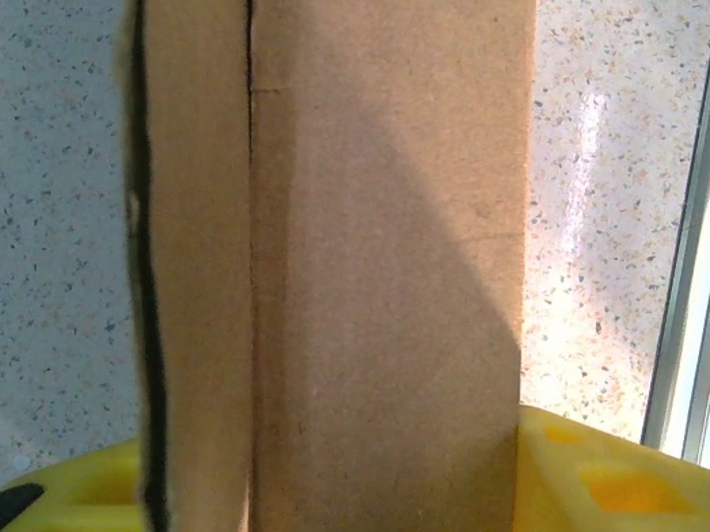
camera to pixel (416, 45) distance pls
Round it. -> 3in.
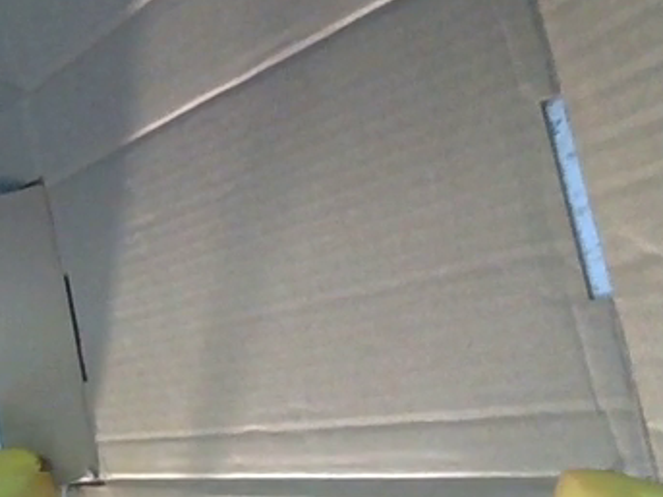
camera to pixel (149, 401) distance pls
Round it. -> 14in.
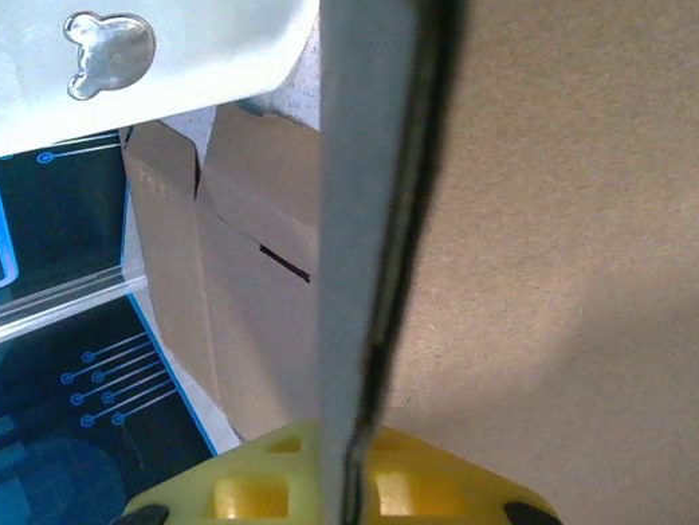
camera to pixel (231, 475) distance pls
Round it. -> 3in.
